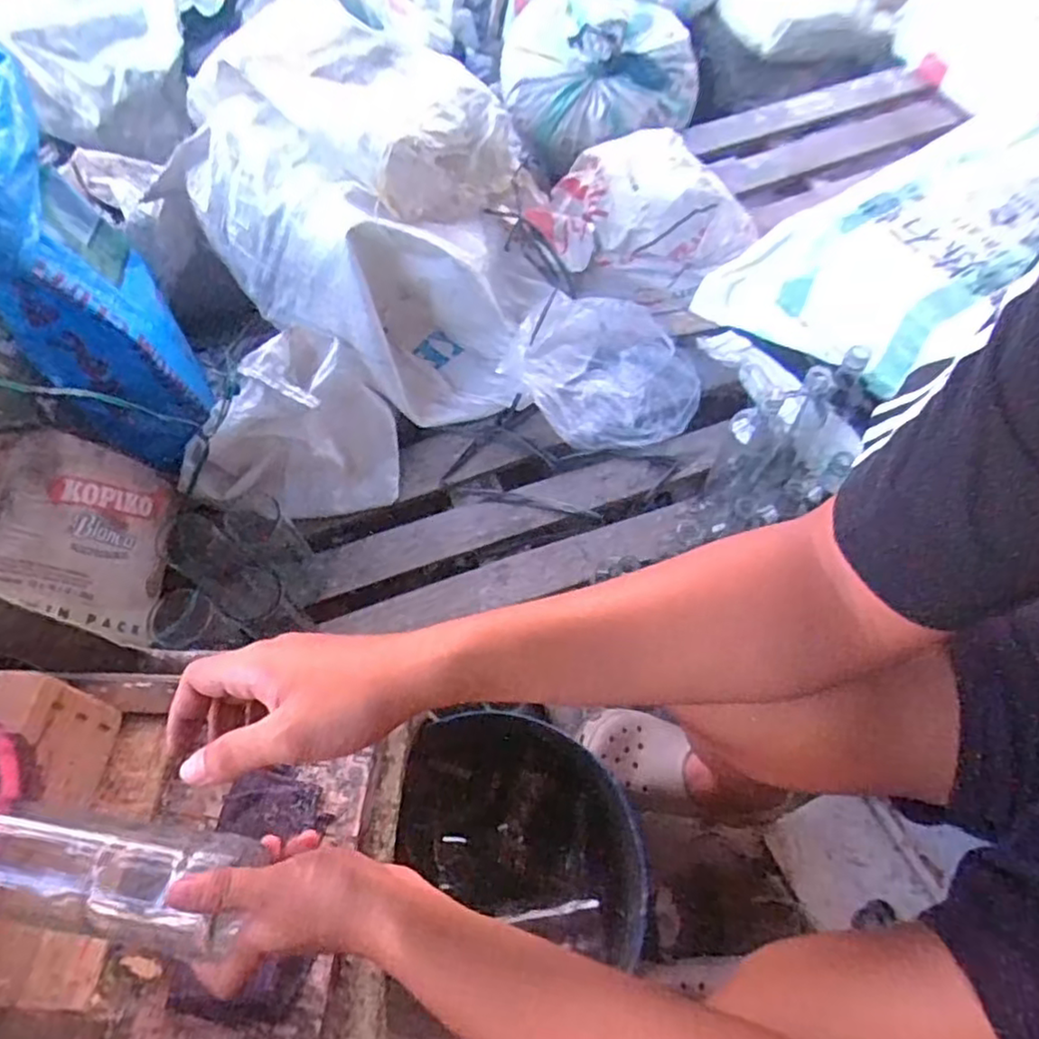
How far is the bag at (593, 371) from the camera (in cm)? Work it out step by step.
Endpoints: (509, 371), (698, 371)
Physical size: about 33.7 cm
Apparent size = 698 - 509 = 189 px
Focal length: about 660 px
Distance = focal length * physical size / apparent size = 660 * 33.7 / 189 = 117.7 cm
